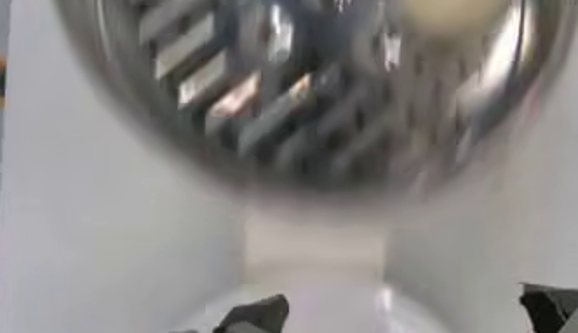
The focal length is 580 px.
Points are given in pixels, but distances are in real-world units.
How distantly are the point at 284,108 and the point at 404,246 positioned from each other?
0.210 metres

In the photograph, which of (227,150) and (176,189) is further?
(176,189)

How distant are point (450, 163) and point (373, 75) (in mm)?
78

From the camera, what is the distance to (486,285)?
0.524 m

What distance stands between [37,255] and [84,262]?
36 millimetres

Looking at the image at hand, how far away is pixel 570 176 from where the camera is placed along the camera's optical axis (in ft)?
1.763

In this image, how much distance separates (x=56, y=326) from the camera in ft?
1.631

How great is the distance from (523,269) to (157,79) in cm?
37.5

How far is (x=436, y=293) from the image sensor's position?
0.520 meters

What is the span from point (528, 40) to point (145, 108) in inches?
9.66

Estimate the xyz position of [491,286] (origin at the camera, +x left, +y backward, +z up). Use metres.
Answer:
(-0.193, -0.524, -0.115)

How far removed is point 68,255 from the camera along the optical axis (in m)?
0.502

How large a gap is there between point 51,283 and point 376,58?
32.3 cm

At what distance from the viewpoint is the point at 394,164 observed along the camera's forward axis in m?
0.383

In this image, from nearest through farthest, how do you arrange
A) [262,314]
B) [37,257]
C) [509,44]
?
[262,314]
[509,44]
[37,257]

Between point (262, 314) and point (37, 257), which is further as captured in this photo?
point (37, 257)

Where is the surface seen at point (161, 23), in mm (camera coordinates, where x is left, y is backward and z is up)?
(79, -379, 90)

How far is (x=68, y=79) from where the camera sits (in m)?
0.516

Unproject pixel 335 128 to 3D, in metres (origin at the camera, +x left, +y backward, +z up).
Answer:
(-0.032, -0.382, 0.025)

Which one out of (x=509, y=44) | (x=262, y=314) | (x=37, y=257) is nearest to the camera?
(x=262, y=314)

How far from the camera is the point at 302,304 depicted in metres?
0.508

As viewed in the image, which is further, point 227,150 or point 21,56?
point 21,56

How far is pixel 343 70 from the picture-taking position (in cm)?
38.2
